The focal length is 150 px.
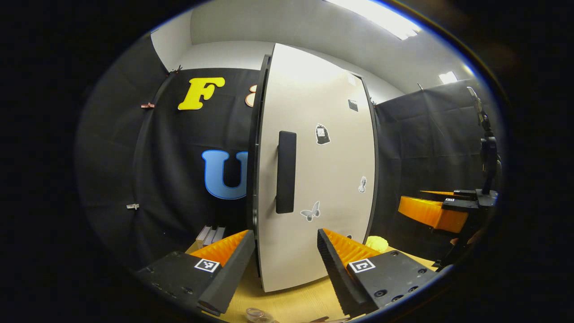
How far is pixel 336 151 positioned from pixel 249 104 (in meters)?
0.723

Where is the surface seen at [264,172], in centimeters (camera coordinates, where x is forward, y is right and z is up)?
(29.6, -4.3, -2.0)

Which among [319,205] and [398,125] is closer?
[319,205]

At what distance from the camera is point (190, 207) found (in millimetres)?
666

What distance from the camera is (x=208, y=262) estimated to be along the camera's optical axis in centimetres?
6.5

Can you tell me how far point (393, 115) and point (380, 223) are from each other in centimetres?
127.8

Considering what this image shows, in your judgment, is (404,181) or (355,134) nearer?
(355,134)

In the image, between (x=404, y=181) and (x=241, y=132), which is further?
(x=404, y=181)

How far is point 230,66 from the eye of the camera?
2.828ft

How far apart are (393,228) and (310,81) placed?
1.507m

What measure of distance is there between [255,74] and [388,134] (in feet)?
4.579

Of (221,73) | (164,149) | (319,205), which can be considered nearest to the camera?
(319,205)

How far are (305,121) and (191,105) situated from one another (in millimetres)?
819

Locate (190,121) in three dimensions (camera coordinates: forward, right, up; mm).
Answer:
(706, -581, 295)

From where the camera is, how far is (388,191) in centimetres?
111.4

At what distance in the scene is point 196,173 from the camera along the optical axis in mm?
698

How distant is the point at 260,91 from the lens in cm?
32.2

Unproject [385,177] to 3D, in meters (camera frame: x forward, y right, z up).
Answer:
(1.161, 0.996, -0.158)

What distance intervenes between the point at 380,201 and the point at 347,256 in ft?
4.658

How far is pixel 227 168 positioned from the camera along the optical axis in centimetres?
75.3

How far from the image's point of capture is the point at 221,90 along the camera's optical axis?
0.784 meters

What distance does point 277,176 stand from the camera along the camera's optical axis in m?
0.300

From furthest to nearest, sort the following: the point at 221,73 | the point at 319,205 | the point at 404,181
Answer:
the point at 404,181 > the point at 221,73 > the point at 319,205
